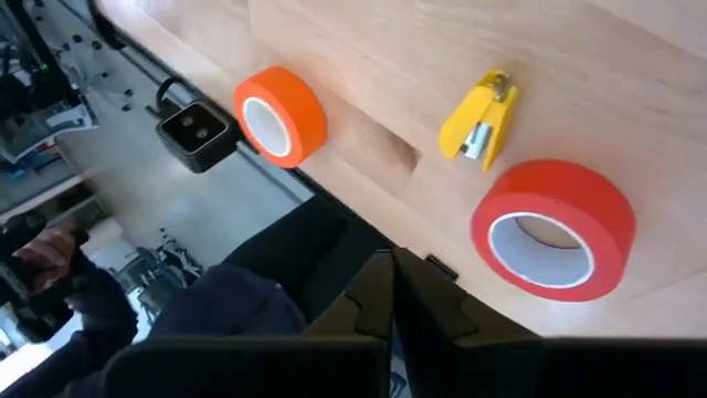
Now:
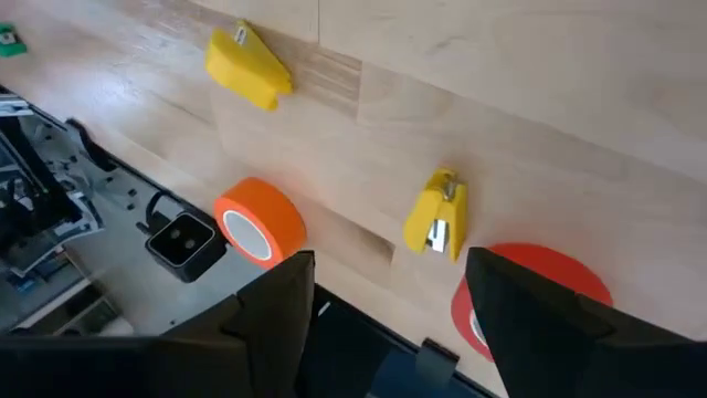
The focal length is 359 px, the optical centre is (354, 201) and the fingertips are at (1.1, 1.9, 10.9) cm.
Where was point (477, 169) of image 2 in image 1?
[536, 73]
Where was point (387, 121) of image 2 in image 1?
[448, 8]
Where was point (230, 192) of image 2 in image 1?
[254, 79]
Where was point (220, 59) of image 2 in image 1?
out of view
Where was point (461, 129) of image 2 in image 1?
[531, 23]
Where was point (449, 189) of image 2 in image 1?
[502, 89]
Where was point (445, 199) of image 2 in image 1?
[496, 99]
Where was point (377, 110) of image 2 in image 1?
out of view
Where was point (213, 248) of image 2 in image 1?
[224, 143]
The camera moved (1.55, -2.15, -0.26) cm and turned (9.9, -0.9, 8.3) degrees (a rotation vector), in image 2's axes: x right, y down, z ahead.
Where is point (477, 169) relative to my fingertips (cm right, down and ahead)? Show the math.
Match in image 1: (536, 73)
Lens distortion: small
Corrected for the turn = (536, 73) rotated by (-9.9, 0.9, -8.3) degrees = (519, 115)
Shift in y = 115 - 169 = -54 px
Pixels from centre = 115 - 201 = -86 px
Depth = (focal length * move down - pixels from centre * move ahead) / shift = (359 * (-2.15) - (-86) * (-0.26)) / (-54) = (-771.85 - 22.36) / (-54) = -794.21 / (-54) = 14.7 cm
Right of the camera = (x - centre x) * depth / focal length = (477 - 354) * 14.7 / 359 = 5.0 cm
Down from the camera = (y - centre y) * depth / focal length = (169 - 201) * 14.7 / 359 = -1.3 cm
From the fingertips = (right, down, depth) - fingertips = (5.0, -1.3, 14.7) - (1.1, 1.9, 10.9) = (3.9, -3.2, 3.8) cm
Between the fingers? no
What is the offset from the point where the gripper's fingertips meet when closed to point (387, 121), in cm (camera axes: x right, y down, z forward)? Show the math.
Match in image 1: (448, 8)
Lens distortion: small
Corrected for the turn = (448, 8) rotated by (-9.9, 0.9, -8.3) degrees = (424, 70)
Shift in y = 70 - 121 = -51 px
Pixels from centre = 70 - 201 = -131 px
Depth = (focal length * move down - pixels from centre * move ahead) / shift = (359 * (-2.15) - (-131) * (-0.26)) / (-51) = (-771.85 - 34.06) / (-51) = -805.91 / (-51) = 15.8 cm
Right of the camera = (x - centre x) * depth / focal length = (387 - 354) * 15.8 / 359 = 1.5 cm
Down from the camera = (y - centre y) * depth / focal length = (121 - 201) * 15.8 / 359 = -3.5 cm
From the fingertips = (right, down, depth) - fingertips = (1.5, -3.5, 15.8) - (1.1, 1.9, 10.9) = (0.4, -5.4, 4.9) cm
Between the fingers? no
